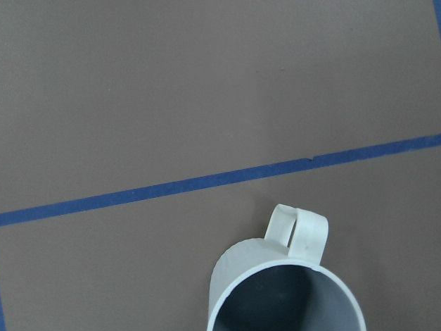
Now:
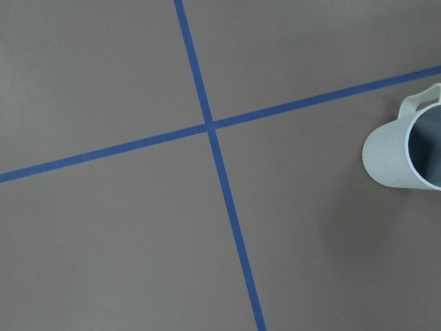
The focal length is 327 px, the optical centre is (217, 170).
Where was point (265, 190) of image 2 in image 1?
[59, 326]
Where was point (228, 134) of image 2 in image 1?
[10, 235]
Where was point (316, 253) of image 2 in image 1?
out of view
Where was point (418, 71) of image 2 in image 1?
[312, 157]
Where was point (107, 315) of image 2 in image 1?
out of view
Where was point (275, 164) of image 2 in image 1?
[78, 287]
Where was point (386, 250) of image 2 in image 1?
out of view
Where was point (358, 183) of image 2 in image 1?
[204, 324]
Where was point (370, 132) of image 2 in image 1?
[229, 247]
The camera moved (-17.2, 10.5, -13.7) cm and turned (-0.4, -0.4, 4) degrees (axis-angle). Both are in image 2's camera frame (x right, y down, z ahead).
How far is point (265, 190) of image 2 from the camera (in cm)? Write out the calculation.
Same point in image 1: (59, 326)
Lens distortion: small
Corrected for the turn = (59, 326) rotated by (0.4, 0.4, -4) degrees = (73, 333)
Disparity in x = 73 - 265 = -192 px
Pixels from centre = 73 - 217 = -144 px
Depth = (focal length * move right - pixels from centre * move ahead) / disparity = (327 * (-17.2) - (-144) * (-13.7)) / (-192) = (-5624.4 - 1972.8) / (-192) = -7597.2 / (-192) = 39.6 cm
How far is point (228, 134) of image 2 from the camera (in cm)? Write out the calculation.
Same point in image 1: (10, 235)
Lens distortion: small
Corrected for the turn = (10, 235) rotated by (0.4, 0.4, -4) degrees = (18, 246)
Disparity in x = 18 - 228 = -210 px
Pixels from centre = 18 - 217 = -199 px
Depth = (focal length * move right - pixels from centre * move ahead) / disparity = (327 * (-17.2) - (-199) * (-13.7)) / (-210) = (-5624.4 - 2726.3) / (-210) = -8350.7 / (-210) = 39.8 cm
